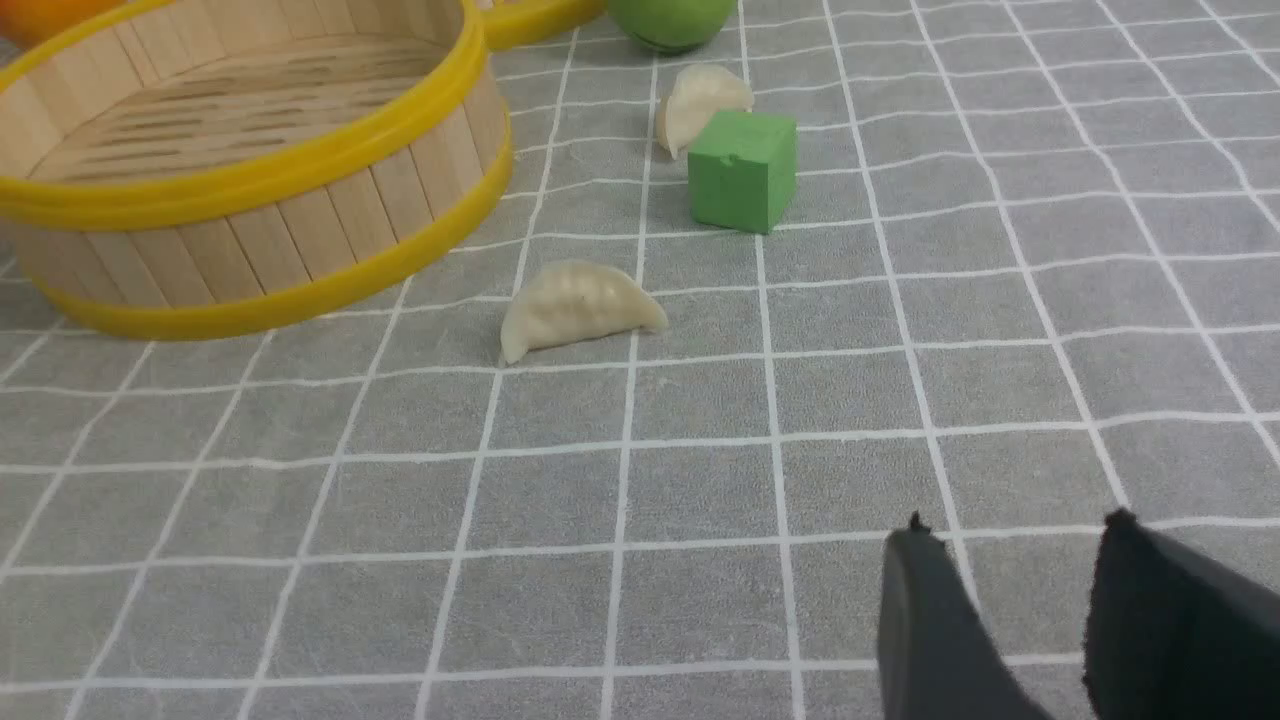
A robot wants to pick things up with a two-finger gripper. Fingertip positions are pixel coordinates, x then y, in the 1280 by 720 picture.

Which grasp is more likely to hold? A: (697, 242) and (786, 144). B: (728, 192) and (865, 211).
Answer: A

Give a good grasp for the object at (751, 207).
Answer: [[682, 180], [811, 200]]

